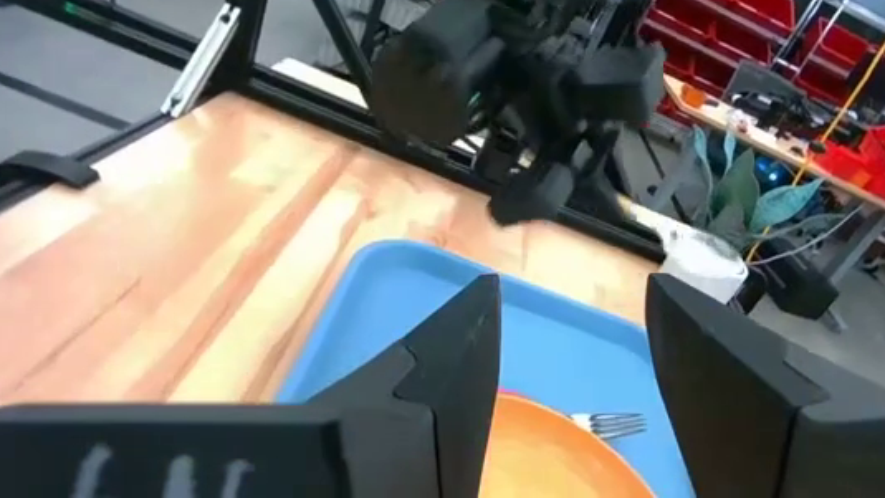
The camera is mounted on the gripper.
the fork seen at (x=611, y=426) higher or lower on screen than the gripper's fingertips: lower
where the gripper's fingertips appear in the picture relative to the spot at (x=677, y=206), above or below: below
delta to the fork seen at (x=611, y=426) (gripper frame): right by 6.4 cm, down by 27.4 cm and forward by 25.6 cm
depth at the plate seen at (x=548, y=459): 39.1 cm
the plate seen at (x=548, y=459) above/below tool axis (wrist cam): down by 25.6 cm
